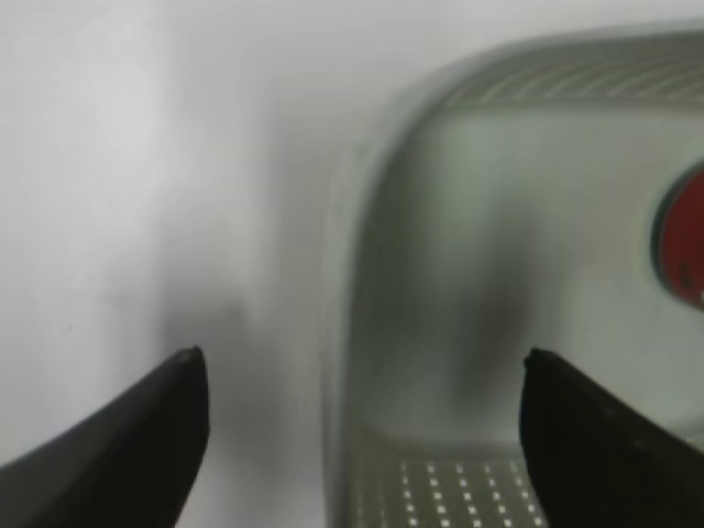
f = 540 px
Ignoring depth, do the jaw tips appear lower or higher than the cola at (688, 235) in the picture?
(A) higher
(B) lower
B
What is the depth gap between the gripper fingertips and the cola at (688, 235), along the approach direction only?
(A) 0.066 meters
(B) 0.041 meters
A
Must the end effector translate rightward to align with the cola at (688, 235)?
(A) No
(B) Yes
B
